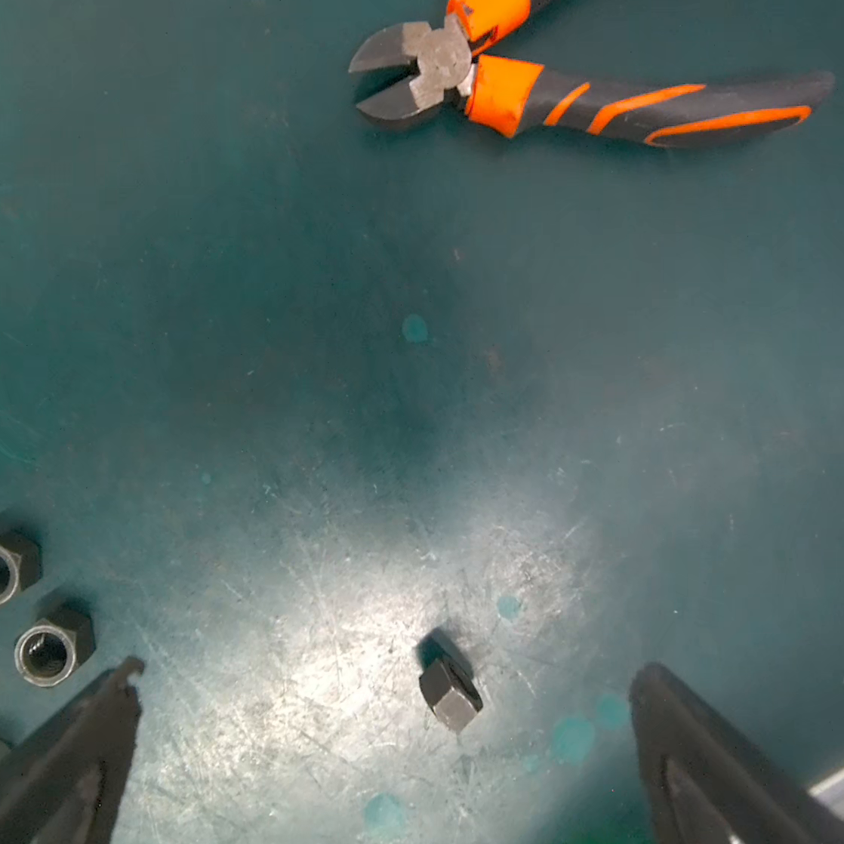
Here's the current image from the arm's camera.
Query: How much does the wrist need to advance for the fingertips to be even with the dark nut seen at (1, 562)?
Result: Approximately 7.7 cm.
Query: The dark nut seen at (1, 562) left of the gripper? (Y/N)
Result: Y.
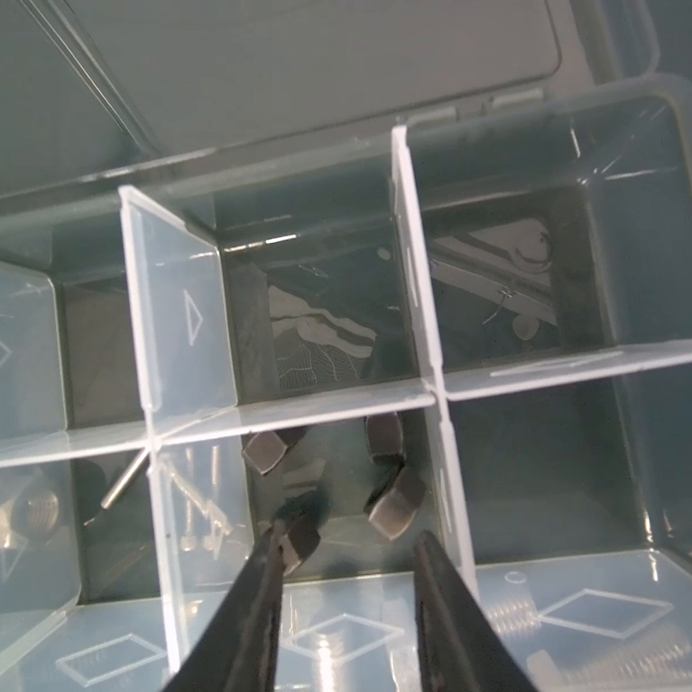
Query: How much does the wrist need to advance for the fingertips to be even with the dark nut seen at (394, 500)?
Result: Approximately 3.4 cm.
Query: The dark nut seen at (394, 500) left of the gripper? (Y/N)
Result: N.
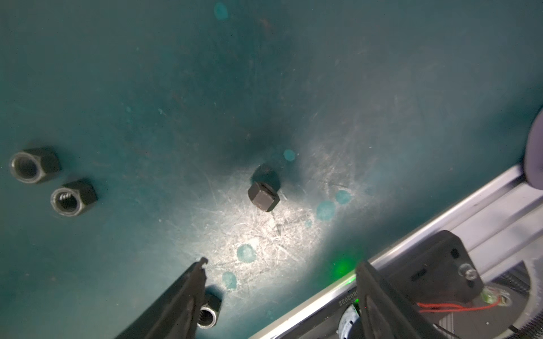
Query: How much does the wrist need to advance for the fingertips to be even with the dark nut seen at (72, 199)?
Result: Approximately 5.5 cm.
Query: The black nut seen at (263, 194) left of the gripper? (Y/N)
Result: Y.
